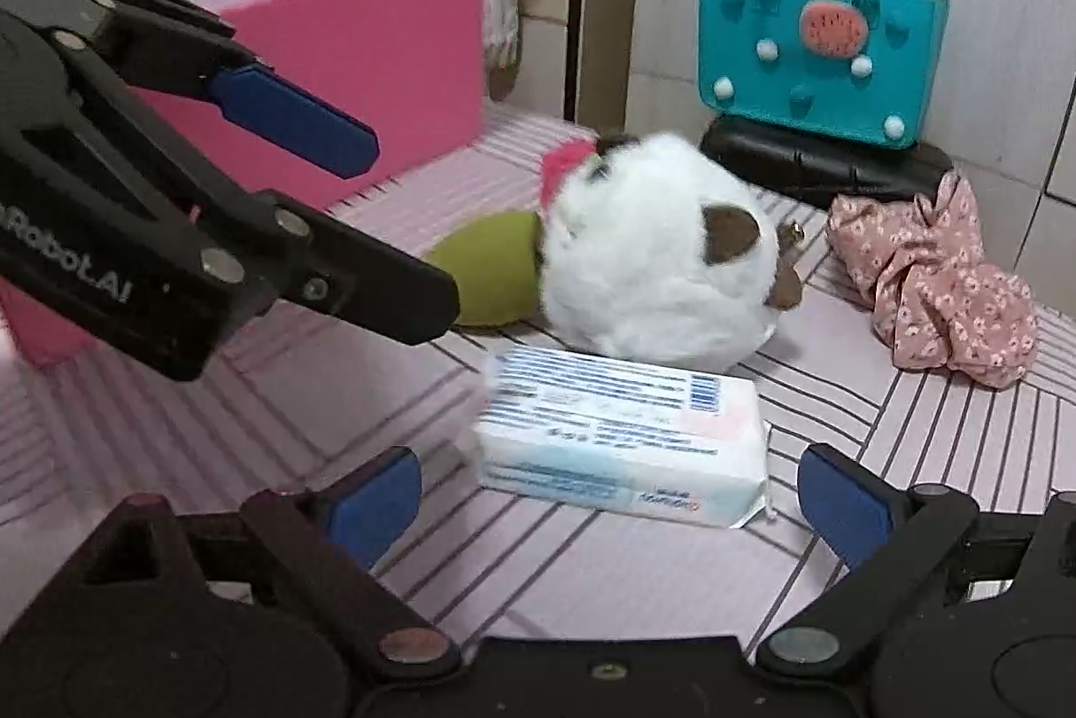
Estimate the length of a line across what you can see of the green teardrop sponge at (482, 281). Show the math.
Real span ≈ 3.9 cm
Opposite edges: (482, 216), (482, 327)
Span in the image = 327 - 216 = 111 px
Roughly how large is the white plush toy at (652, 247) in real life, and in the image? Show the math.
Real span ≈ 8.0 cm
Opposite edges: (543, 232), (793, 267)
Span in the image = √((793 - 543)² + (267 - 232)²) = 252 px
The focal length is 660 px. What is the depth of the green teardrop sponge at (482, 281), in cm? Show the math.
Depth = focal length × real span / span in the image = 660 × 3.9 / 111 = 23.2 cm
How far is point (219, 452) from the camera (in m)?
0.18
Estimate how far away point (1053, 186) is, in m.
0.82
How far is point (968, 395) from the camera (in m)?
0.23
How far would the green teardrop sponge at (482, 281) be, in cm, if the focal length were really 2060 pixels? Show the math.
Depth = focal length × real span / span in the image = 2060 × 3.9 / 111 = 72.4 cm
